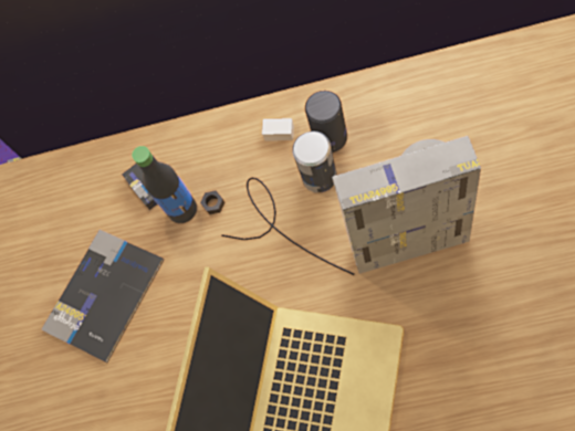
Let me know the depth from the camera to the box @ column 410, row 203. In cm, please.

110

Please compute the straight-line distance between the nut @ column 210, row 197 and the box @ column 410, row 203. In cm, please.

45

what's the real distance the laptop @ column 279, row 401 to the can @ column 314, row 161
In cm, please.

41

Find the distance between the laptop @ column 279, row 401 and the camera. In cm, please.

125

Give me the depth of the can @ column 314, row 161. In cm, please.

128

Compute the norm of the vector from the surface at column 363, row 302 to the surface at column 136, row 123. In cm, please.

89

